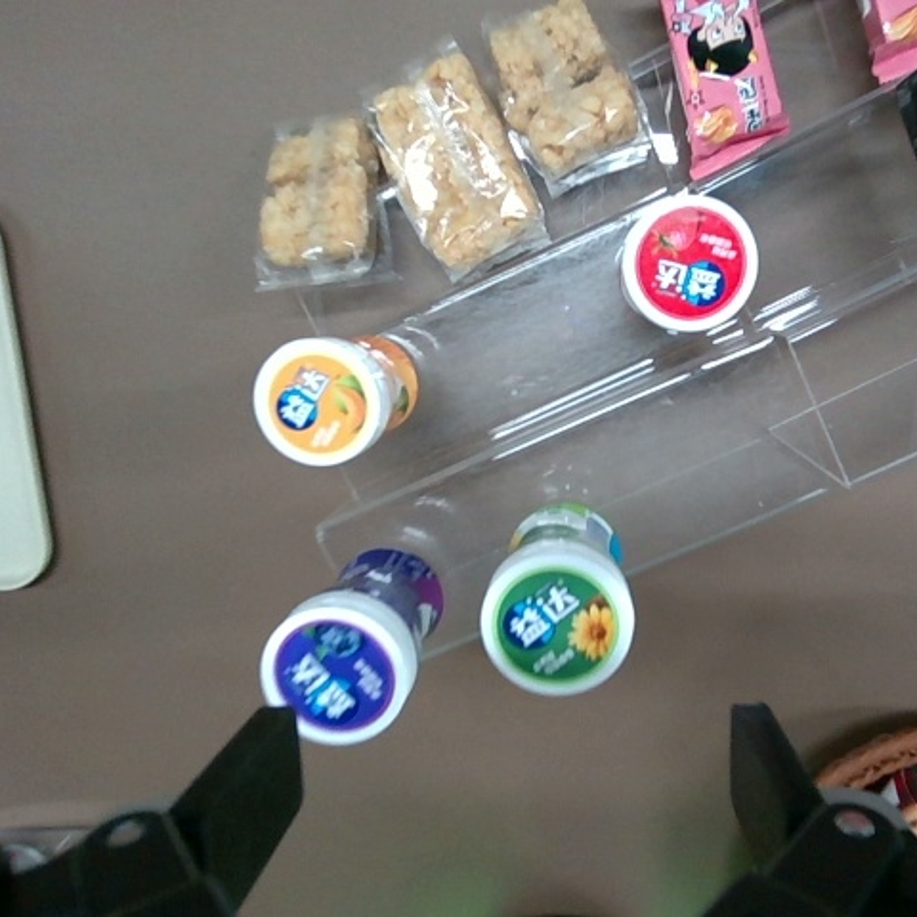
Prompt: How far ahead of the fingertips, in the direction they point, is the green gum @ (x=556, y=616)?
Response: 10.6 centimetres.

